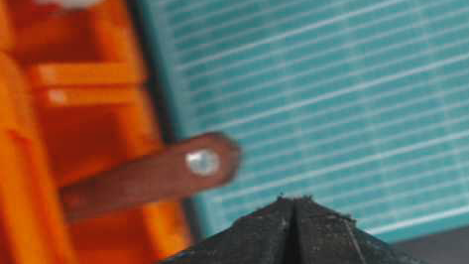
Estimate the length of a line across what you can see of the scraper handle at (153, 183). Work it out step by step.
Real size ≈ 2.1 cm
Endpoints: (144, 157), (159, 200)
Size in the image = √((159 - 144)² + (200 - 157)²) = 46 px
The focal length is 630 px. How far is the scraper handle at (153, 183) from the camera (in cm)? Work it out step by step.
Depth = focal length × real size / size in the image = 630 × 2.1 / 46 = 28.8 cm
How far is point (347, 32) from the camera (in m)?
0.435
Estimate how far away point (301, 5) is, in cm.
44.1
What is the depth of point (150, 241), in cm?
31.6
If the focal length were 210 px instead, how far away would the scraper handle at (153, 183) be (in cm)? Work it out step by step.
Depth = focal length × real size / size in the image = 210 × 2.1 / 46 = 9.6 cm
